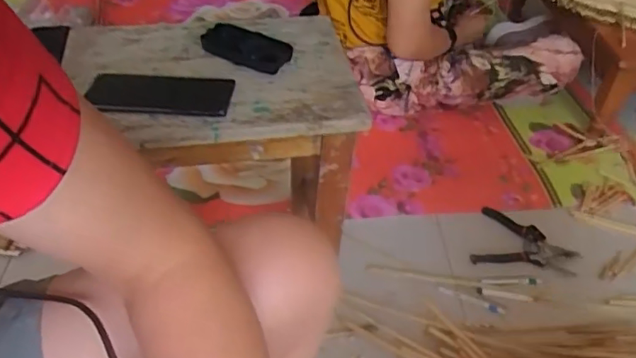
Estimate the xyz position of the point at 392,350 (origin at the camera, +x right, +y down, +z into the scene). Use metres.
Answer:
(0.119, 0.274, 0.894)

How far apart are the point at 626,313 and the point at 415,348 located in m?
0.398

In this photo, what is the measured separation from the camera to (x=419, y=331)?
91.3cm

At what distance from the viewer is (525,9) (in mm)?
1764

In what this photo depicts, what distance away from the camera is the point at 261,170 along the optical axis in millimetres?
1192

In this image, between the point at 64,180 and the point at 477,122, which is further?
the point at 477,122

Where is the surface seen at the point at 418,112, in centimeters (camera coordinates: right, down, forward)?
(24.4, -16.1, 136.2)

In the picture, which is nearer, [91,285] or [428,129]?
[91,285]

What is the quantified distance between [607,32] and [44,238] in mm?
1295

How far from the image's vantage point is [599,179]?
3.932 feet

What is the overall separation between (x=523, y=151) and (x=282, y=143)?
0.824 meters

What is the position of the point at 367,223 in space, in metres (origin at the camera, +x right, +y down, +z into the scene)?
(0.097, 0.087, 1.107)

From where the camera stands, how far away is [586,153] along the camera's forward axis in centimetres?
127.8

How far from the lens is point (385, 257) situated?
104.9 centimetres

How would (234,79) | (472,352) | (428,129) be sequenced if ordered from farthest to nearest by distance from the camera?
(428,129) > (472,352) > (234,79)

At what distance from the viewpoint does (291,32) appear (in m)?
0.766

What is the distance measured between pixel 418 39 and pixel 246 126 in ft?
2.668

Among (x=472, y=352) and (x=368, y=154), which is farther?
(x=368, y=154)

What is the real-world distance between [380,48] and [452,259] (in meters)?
0.483

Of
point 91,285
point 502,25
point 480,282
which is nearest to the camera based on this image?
point 91,285

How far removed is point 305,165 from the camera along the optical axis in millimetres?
953

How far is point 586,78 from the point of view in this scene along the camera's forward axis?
1.431 meters

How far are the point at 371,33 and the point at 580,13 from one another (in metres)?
0.531
